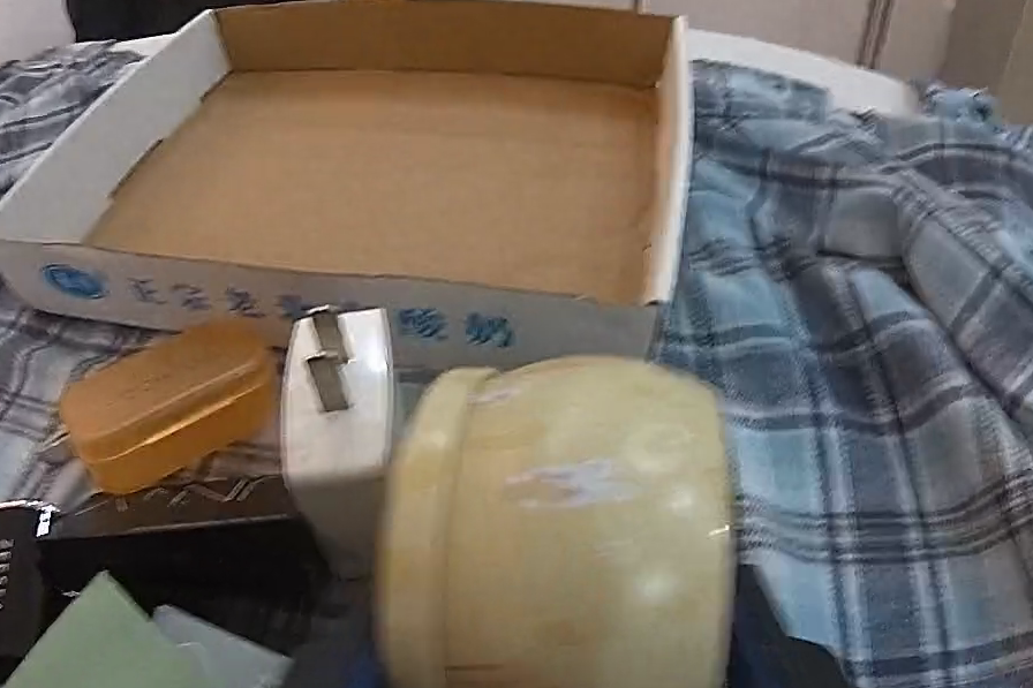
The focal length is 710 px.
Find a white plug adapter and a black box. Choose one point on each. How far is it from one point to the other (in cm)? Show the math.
White plug adapter: at (338, 435), depth: about 13.4 cm
Black box: at (145, 561), depth: about 13.4 cm
Gap in the image plane: about 5.5 cm
Depth gap = 13.4 - 13.4 = 0.0 cm
Straight-line distance = sqrt(gap in the image plane^2 + depth gap^2) = sqrt(5.5^2 + 0.0^2) = 5.5 cm
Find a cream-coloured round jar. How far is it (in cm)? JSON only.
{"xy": [560, 567], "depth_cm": 8.8}
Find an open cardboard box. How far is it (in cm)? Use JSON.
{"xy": [406, 184], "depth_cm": 26.1}
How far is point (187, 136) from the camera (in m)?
0.29
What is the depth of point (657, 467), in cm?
9.5
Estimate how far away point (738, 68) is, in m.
0.34
